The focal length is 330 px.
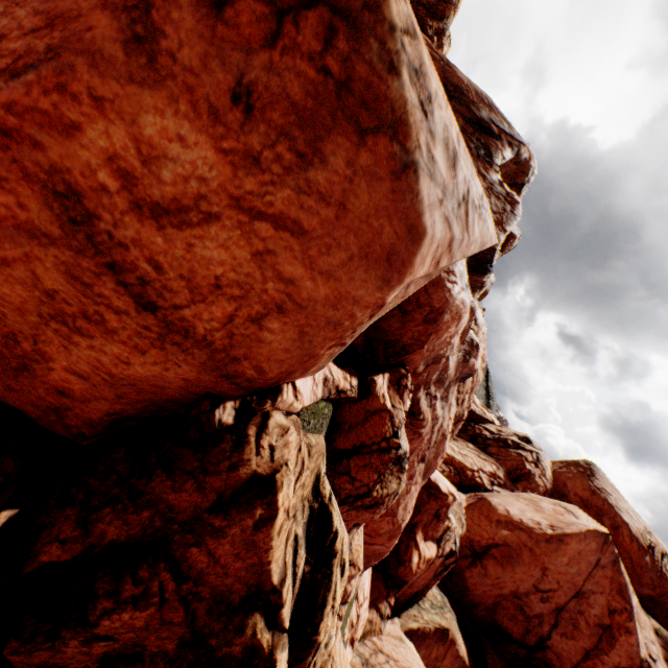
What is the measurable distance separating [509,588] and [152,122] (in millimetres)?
31542

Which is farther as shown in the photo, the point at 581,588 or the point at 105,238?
the point at 581,588

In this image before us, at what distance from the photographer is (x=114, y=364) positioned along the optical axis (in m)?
2.30

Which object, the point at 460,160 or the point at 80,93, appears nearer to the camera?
the point at 80,93

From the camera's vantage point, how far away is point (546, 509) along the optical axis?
26.8m

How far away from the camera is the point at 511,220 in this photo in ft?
21.7

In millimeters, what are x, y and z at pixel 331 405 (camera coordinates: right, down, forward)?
(-35, 947, 4426)

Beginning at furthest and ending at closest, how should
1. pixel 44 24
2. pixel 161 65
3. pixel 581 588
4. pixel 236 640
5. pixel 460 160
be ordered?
pixel 581 588 > pixel 460 160 > pixel 236 640 > pixel 44 24 > pixel 161 65

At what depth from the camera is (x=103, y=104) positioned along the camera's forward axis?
1.73m

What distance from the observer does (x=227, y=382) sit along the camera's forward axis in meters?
2.58

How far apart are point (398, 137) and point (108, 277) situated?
2002mm

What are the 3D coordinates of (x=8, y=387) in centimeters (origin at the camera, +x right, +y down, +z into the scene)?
(-240, 40, 246)

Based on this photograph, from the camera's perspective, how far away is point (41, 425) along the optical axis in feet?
8.48

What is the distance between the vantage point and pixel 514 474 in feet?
118

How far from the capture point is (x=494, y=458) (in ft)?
122

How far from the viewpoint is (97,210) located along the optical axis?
1.94 m

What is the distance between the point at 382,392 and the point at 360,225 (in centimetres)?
322

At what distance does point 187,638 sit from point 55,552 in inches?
42.3

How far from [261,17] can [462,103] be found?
7.33 metres

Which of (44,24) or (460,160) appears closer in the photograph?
(44,24)

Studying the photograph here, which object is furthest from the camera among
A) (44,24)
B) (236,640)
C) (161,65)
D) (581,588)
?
(581,588)

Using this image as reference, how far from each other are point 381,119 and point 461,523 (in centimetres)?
2284

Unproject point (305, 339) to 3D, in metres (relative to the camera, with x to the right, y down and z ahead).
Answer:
(-0.21, 0.04, 2.49)
